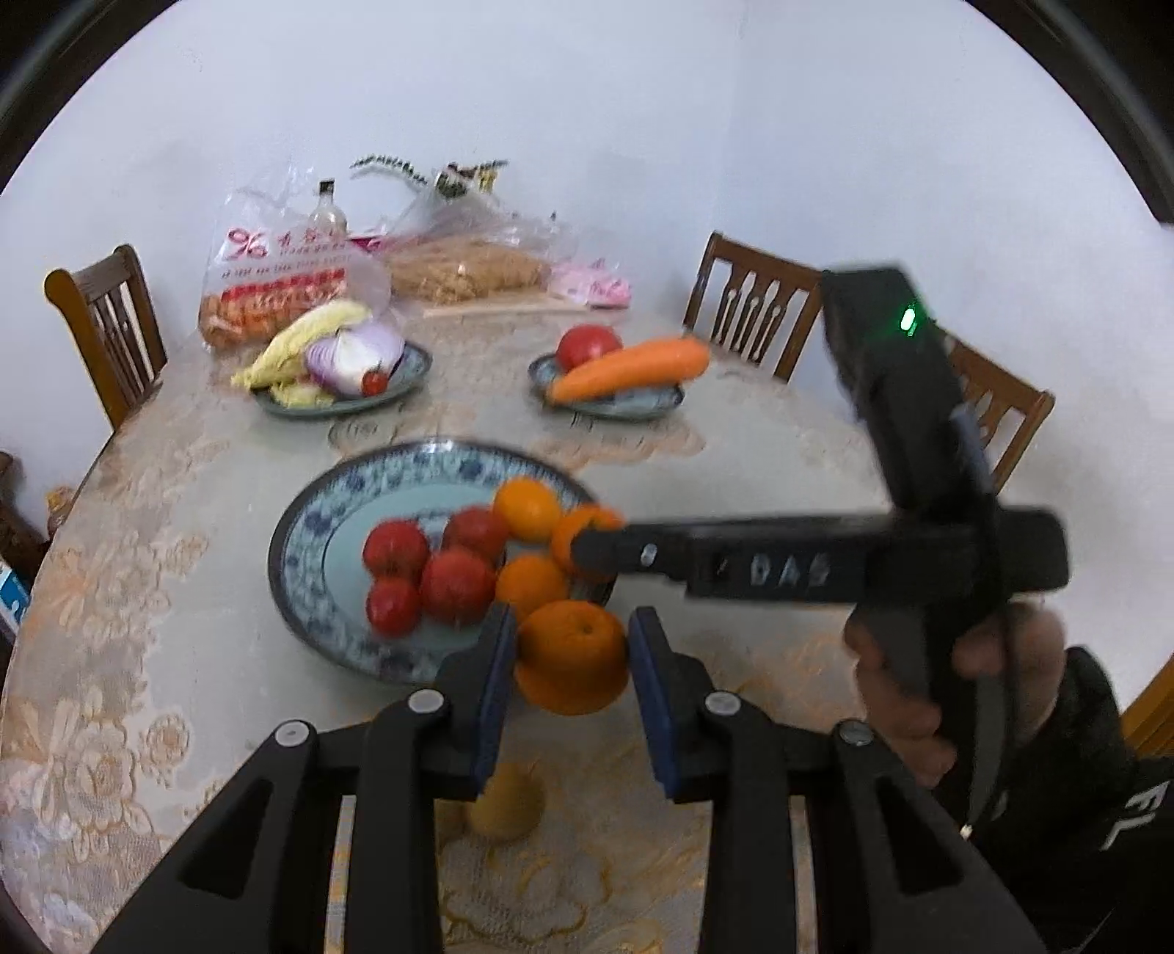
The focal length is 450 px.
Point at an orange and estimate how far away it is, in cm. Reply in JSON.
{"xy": [527, 505], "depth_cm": 22.2}
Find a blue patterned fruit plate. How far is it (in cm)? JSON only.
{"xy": [320, 581], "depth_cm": 19.1}
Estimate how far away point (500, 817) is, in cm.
11.4
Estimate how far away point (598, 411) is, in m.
0.369
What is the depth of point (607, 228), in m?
1.229
